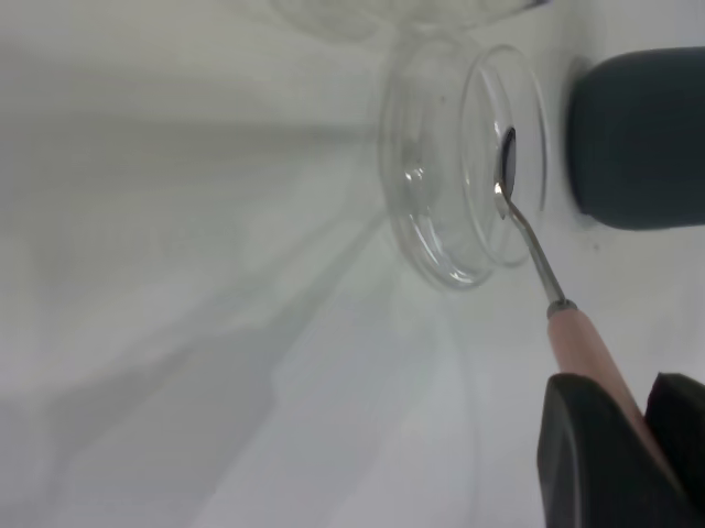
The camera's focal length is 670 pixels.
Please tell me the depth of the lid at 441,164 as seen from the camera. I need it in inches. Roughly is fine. 10 in.
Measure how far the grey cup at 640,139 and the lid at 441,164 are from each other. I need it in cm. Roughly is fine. 13 cm.
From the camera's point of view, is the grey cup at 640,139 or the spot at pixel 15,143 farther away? The grey cup at 640,139.
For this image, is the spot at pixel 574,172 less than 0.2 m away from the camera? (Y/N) N.
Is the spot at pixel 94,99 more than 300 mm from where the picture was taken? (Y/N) N.
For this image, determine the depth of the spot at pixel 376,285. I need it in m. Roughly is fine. 0.21 m.
